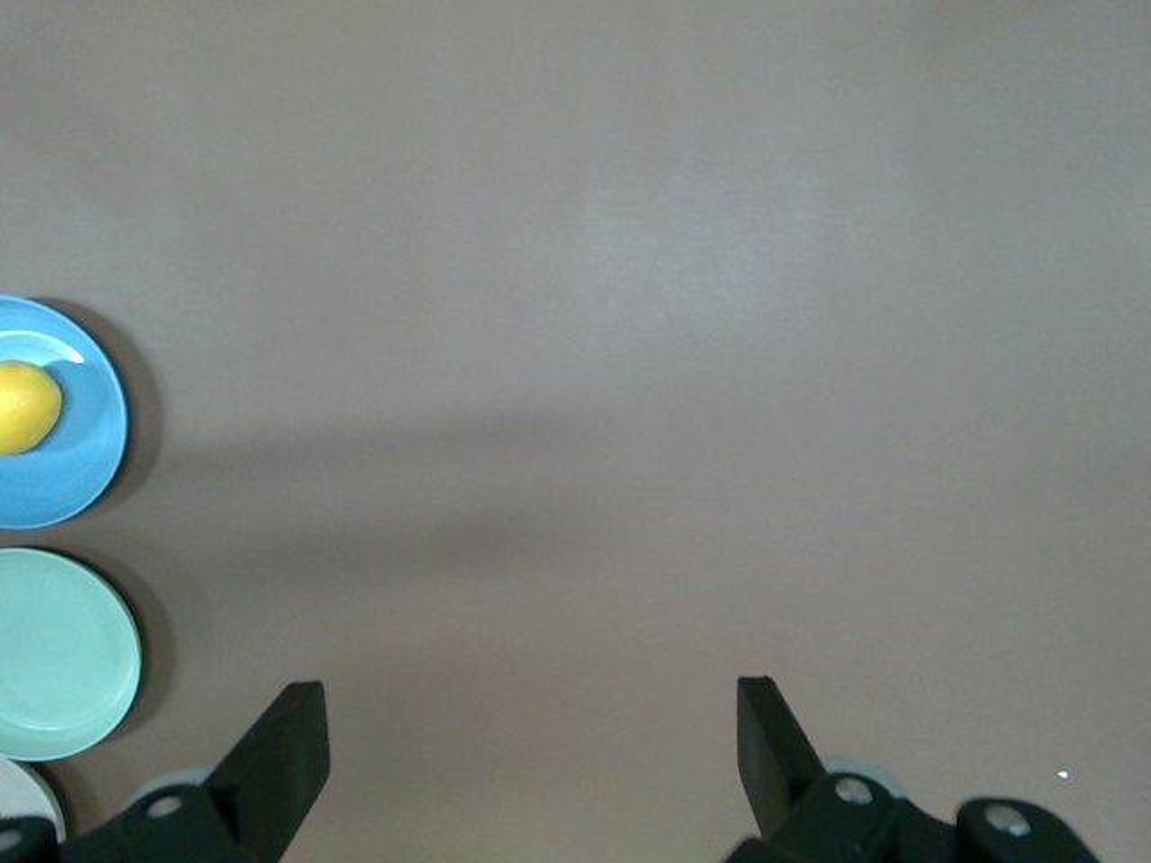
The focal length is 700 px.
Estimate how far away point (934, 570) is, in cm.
62.6
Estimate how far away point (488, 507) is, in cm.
61.8
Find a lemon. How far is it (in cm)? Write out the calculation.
Location: (24, 405)
Endpoints: (31, 364), (31, 448)
Size in pixels = 448 − 364 = 84 px
True size ≈ 6.8 cm
Depth = focal length × true size ÷ size in pixels = 700 × 6.8 ÷ 84 = 56.7 cm
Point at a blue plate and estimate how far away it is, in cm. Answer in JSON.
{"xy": [83, 471], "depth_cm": 59.7}
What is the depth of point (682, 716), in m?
0.644
